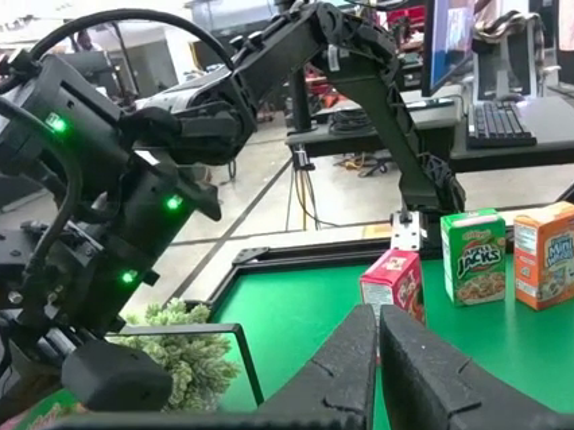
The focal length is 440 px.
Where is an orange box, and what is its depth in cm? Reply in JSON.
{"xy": [550, 228], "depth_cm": 51.9}
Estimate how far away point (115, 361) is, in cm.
25.2
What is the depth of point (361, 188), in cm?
376.6
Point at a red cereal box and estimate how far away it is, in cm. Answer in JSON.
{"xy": [391, 281], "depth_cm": 45.9}
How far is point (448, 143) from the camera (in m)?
1.111
